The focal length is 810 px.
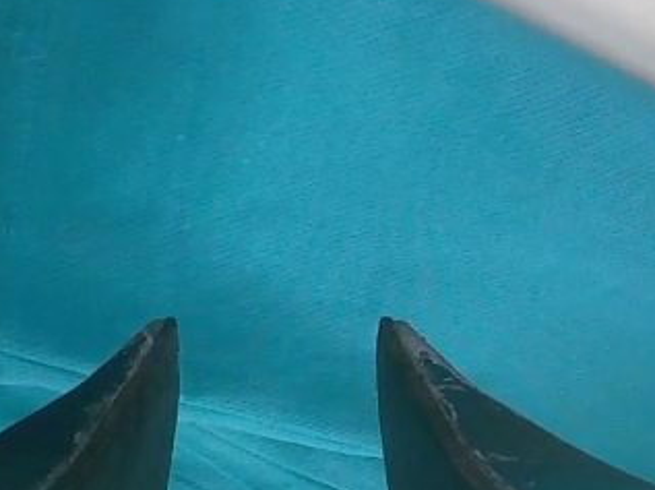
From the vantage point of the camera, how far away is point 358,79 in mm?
188

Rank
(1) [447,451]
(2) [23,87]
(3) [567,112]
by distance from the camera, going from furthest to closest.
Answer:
(3) [567,112]
(2) [23,87]
(1) [447,451]

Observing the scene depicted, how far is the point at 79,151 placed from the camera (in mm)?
180

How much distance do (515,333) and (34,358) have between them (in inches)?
5.07

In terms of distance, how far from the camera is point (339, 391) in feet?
0.707

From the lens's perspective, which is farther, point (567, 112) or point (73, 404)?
point (567, 112)

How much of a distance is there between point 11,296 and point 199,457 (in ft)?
0.223

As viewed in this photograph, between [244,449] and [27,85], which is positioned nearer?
[27,85]

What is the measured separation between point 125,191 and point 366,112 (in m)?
0.061

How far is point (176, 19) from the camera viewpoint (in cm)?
17.7

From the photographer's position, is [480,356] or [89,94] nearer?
[89,94]

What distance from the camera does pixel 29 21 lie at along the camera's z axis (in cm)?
16.9

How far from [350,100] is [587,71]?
62 mm

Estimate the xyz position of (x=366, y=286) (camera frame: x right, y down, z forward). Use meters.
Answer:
(0.010, 0.011, 0.207)

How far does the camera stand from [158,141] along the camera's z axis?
0.184 metres

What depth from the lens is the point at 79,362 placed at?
0.186 meters

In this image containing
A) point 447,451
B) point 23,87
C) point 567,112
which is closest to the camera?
point 447,451

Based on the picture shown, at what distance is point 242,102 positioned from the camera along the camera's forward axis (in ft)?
0.605

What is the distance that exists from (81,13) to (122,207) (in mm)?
46

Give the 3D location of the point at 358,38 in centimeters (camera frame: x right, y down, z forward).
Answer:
(0.7, -4.8, 18.5)

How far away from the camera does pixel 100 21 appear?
17.3 centimetres

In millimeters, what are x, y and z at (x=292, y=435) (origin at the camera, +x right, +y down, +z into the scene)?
(-10, 52, 214)

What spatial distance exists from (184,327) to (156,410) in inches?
3.24
